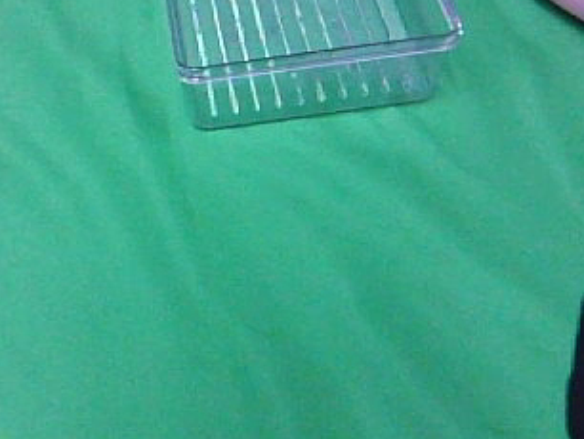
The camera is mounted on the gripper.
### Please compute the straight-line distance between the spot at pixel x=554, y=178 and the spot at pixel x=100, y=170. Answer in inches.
8.3 in

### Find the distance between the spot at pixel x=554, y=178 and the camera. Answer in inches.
17.6 in

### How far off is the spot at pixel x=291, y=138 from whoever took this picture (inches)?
17.9 in

